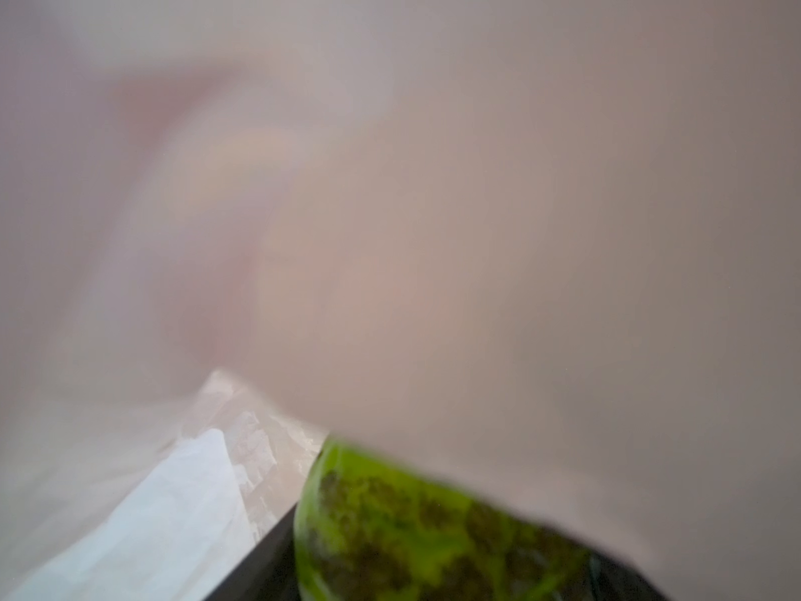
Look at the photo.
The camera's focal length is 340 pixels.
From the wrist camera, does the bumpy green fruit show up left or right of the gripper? left
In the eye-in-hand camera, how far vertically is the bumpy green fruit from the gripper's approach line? up 2.7 cm
